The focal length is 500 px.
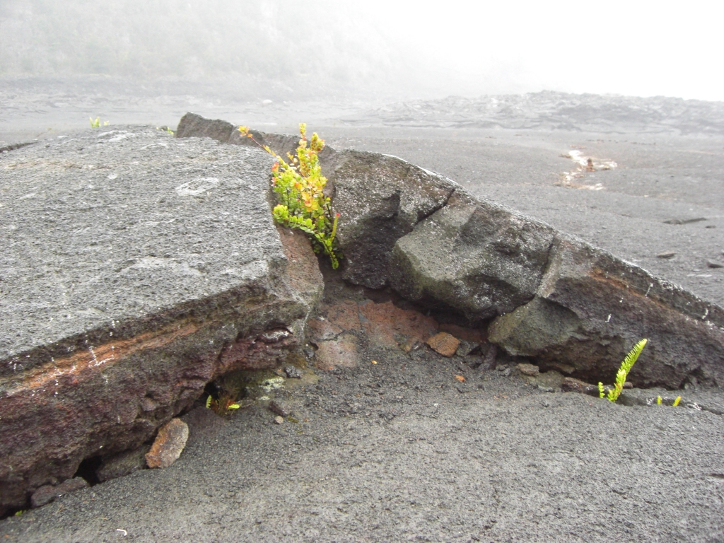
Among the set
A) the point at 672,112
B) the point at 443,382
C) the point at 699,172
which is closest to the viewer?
the point at 443,382

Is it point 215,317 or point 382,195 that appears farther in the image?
point 382,195

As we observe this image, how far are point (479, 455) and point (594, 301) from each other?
112 centimetres

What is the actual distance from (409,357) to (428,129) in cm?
1405

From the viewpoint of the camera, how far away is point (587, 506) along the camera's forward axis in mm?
1777

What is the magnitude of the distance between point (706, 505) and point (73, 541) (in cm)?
217

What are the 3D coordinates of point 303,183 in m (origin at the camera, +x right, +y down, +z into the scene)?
(-0.31, -0.46, 2.64)

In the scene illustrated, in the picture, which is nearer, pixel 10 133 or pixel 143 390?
pixel 143 390

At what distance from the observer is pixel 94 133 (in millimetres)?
3984

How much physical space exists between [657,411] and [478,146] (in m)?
10.4

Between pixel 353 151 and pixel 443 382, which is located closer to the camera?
pixel 443 382

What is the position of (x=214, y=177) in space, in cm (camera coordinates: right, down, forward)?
(-81, -51, 275)

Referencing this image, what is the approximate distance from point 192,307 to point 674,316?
8.01 feet

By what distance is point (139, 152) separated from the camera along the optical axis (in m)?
3.29

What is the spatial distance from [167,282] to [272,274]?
41 centimetres

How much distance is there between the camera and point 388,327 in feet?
9.48

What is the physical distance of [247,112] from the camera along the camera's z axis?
54.1 ft

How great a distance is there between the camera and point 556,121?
18.2 m

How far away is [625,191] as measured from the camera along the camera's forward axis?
8297mm

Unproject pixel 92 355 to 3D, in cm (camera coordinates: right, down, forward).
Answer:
(-92, 29, 171)

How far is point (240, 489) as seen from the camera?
5.95 feet

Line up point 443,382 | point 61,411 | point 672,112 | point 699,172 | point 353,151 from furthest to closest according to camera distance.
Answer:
1. point 672,112
2. point 699,172
3. point 353,151
4. point 443,382
5. point 61,411

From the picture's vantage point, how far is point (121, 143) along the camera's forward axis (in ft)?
11.6
